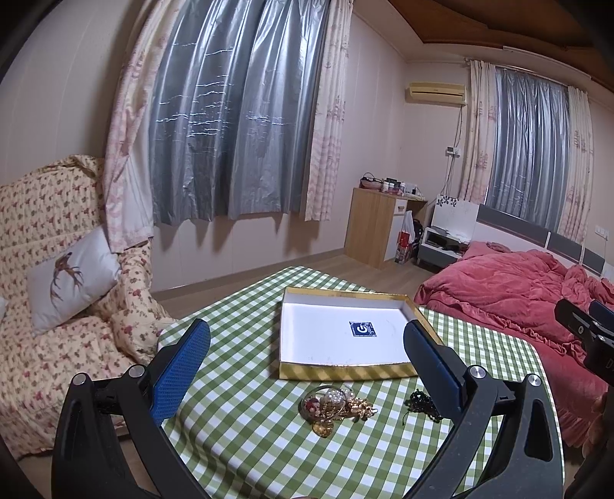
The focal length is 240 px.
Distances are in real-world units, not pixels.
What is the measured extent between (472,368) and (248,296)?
48.0 cm

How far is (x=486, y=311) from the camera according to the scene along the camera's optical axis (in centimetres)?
70.1

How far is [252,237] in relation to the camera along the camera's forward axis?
5.425ft

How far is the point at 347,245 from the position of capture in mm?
2431

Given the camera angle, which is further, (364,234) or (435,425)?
(364,234)

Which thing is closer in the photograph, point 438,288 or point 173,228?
point 438,288

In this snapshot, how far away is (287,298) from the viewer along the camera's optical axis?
493 mm

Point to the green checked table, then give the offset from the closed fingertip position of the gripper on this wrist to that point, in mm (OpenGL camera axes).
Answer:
(238, 434), offset (-79, -175, -81)

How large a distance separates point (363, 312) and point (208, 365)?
33.1 centimetres

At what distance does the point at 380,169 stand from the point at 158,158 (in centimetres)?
222.9

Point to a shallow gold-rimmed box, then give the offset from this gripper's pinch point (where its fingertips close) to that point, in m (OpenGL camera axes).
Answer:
(347,372), offset (0.061, -0.135, -0.180)

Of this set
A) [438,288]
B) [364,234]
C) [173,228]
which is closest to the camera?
[438,288]

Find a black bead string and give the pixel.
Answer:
[422, 405]

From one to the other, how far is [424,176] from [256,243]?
7.136 feet

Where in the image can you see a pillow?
(69, 276)

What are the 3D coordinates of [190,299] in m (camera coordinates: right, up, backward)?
(-0.744, -0.277, -1.383)

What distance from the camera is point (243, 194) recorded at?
4.760 feet

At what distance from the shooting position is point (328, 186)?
67.25 inches

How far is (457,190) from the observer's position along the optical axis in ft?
7.431

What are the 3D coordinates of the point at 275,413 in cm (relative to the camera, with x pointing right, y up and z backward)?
(-3.8, -19.9, -25.0)

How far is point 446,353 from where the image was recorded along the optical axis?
0.241 ft
